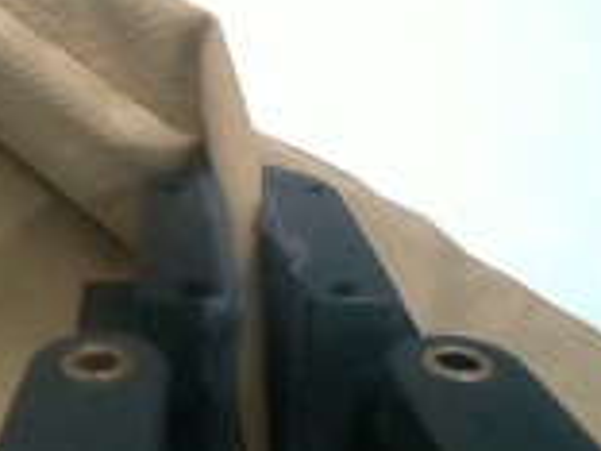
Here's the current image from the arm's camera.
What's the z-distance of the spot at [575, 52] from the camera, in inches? about 10.8 in
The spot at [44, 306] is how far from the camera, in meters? about 0.149 m
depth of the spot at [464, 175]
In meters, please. about 0.227 m
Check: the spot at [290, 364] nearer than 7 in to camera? yes
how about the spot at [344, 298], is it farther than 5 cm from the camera yes
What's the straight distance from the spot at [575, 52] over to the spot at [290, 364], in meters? about 0.213 m
